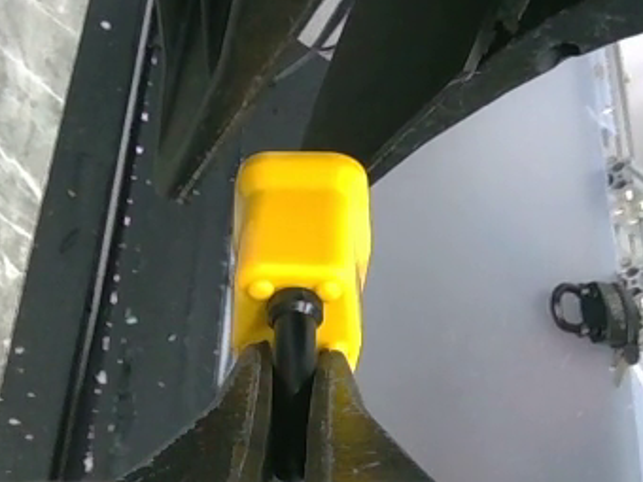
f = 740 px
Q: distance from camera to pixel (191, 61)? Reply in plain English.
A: I'd estimate 6.2 in.
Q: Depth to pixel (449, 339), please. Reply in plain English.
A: Its depth is about 19.8 in.
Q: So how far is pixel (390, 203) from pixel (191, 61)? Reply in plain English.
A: About 14.0 in apart.
